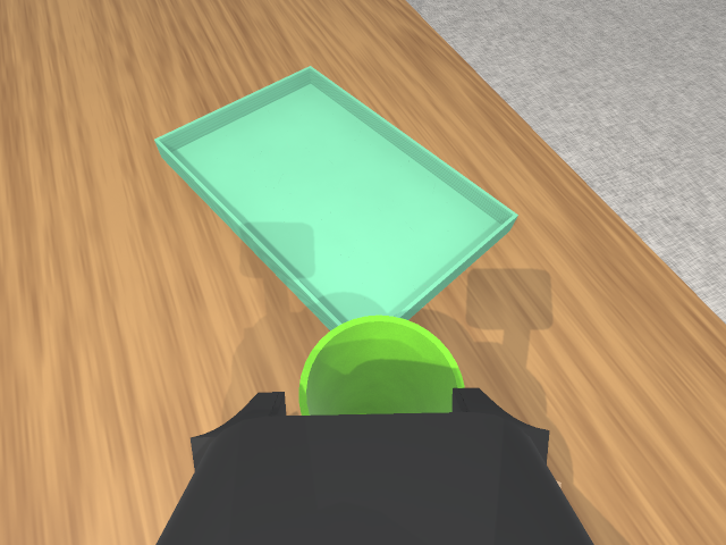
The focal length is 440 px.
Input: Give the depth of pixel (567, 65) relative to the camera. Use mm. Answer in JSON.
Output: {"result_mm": 1611}
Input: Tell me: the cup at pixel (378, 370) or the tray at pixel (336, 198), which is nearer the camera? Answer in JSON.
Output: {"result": "cup"}
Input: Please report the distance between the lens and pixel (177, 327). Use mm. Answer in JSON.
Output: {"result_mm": 306}
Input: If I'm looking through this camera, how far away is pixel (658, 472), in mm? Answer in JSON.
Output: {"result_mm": 273}
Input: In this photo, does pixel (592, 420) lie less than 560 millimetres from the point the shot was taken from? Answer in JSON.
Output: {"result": true}
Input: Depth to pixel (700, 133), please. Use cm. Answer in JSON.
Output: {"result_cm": 144.1}
